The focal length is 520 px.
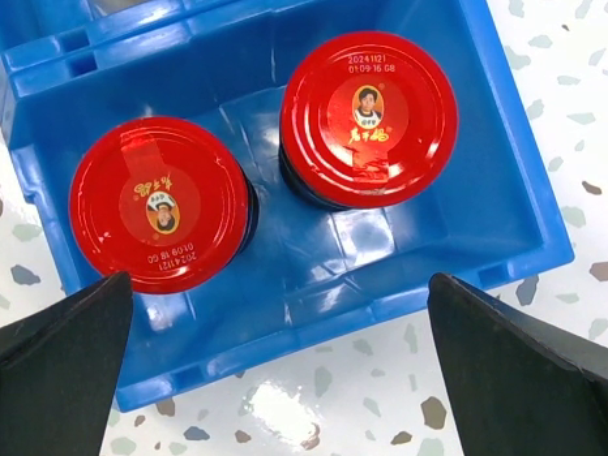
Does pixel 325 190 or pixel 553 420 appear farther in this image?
pixel 325 190

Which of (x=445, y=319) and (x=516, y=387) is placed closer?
(x=516, y=387)

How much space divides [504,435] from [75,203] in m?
0.157

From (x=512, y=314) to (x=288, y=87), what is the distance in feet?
0.386

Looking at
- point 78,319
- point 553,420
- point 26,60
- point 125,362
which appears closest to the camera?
point 553,420

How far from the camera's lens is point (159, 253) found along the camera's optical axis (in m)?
0.186

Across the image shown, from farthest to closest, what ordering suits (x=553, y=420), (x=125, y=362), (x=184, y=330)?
(x=184, y=330) > (x=125, y=362) > (x=553, y=420)

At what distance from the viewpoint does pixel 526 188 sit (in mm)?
220

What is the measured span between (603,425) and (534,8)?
13.20 inches

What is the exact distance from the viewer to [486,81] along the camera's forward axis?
220mm

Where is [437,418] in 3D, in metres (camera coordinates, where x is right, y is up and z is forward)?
(0.085, -0.122, 0.331)

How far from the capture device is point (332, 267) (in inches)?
12.74

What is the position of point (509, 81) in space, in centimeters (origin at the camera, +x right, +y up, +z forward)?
(8.7, 6.2, 22.0)

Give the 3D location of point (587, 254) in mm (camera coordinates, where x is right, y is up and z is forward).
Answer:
(183, -17, 336)

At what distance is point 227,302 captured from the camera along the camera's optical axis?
32.1 centimetres

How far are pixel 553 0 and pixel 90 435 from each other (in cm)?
36.1

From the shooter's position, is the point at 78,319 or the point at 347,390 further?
the point at 347,390

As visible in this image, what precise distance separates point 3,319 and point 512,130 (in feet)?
1.022

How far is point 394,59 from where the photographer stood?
189mm

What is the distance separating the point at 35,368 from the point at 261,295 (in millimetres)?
229

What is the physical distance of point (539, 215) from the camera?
0.722 feet

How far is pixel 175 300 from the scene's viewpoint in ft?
1.049

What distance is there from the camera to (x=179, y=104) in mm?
287
